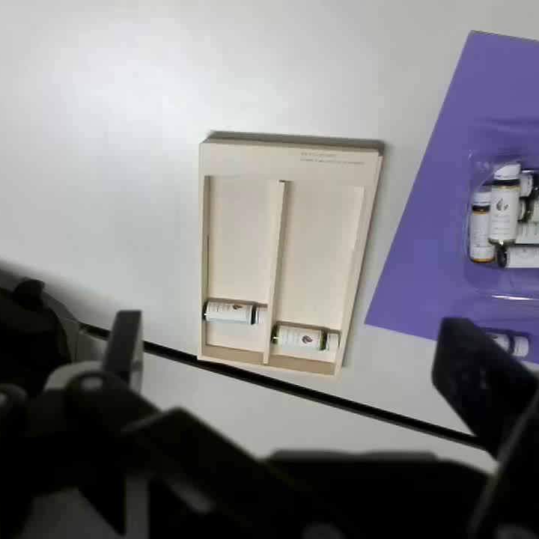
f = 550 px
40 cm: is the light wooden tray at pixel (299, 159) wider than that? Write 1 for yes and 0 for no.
0
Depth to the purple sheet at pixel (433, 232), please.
59.4 cm.
